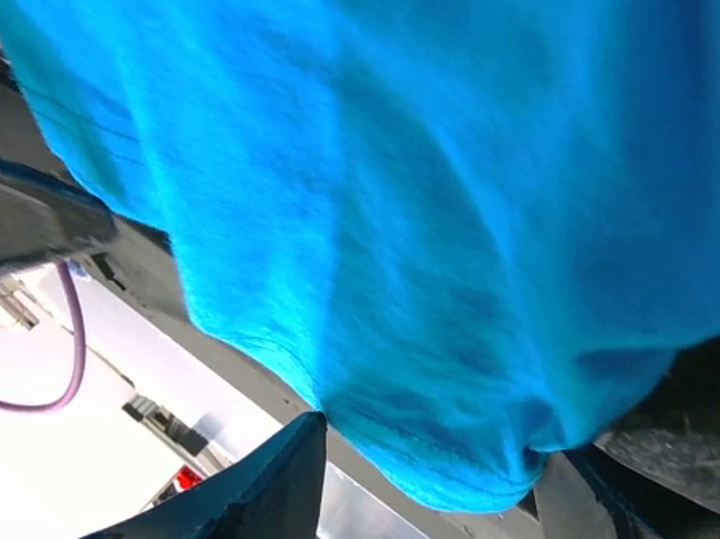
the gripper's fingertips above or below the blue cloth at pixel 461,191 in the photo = below
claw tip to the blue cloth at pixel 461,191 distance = 7.7cm
